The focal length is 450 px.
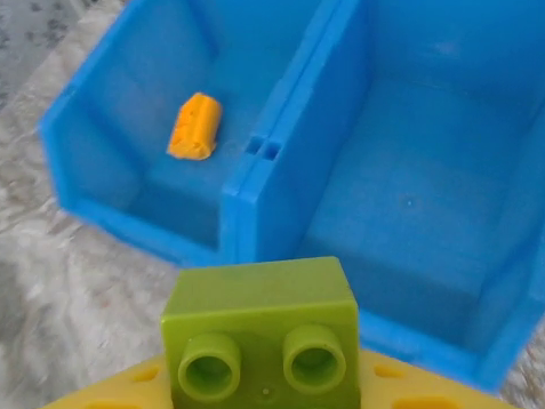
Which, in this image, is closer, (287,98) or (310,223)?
(287,98)

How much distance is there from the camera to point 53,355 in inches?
13.14

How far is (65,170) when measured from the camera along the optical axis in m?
0.307

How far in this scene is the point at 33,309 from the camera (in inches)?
13.96

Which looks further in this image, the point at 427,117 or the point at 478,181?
the point at 427,117

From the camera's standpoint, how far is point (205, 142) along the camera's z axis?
1.195 feet

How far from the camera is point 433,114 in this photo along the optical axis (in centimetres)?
36.3

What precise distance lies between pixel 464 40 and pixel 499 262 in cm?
16.5

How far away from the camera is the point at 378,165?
35.2 centimetres

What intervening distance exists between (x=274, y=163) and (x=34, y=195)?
27.5cm

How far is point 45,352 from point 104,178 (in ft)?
0.464

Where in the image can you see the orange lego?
[195,125]

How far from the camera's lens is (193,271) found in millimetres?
87

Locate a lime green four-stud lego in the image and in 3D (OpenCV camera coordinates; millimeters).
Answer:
[264, 361], at (-1, 26, 73)

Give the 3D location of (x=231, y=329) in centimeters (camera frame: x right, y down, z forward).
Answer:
(-0.7, 2.0, 7.1)

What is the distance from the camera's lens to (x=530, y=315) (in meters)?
0.195

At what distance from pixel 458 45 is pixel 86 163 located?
289mm

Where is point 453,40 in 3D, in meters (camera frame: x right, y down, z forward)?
(0.134, -0.122, 0.332)
